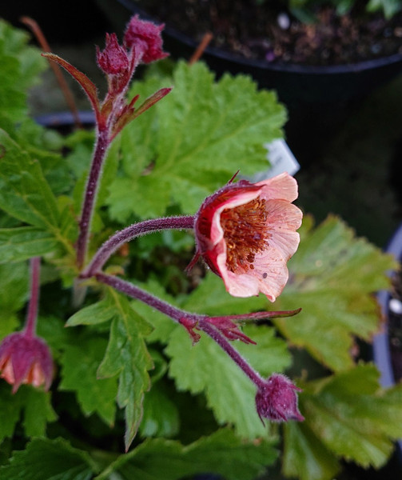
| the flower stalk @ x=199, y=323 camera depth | 17.7 cm |
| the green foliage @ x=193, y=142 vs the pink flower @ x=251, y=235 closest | The pink flower |
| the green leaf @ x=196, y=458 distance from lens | 21.7 cm |
